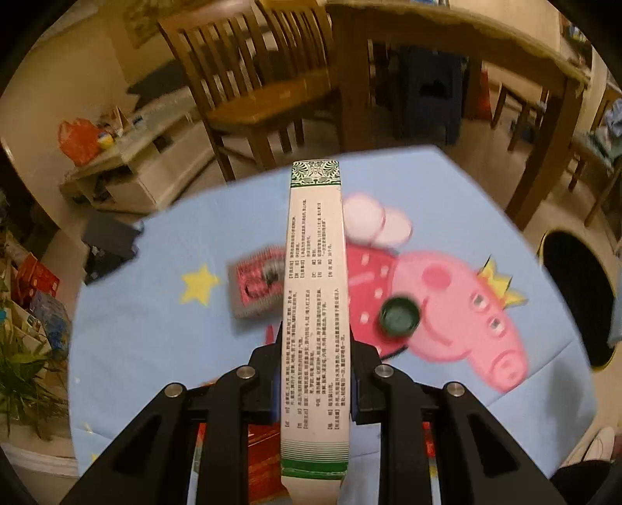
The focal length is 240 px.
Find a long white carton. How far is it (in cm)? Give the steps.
Position in the image: (316, 295)
Edges: (281, 332), (349, 332)
Size in pixels = 349 - 281 = 68 px
True size ≈ 2.2 cm
Distance = focal length × true size / size in pixels = 240 × 2.2 / 68 = 7.8 cm
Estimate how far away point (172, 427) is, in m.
0.045
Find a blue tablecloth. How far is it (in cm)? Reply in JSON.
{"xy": [148, 342], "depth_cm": 20.0}
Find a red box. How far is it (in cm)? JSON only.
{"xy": [264, 462], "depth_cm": 12.7}
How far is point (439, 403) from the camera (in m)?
0.060
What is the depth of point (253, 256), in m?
0.208
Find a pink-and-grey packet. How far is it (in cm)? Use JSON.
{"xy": [259, 286], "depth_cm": 19.1}
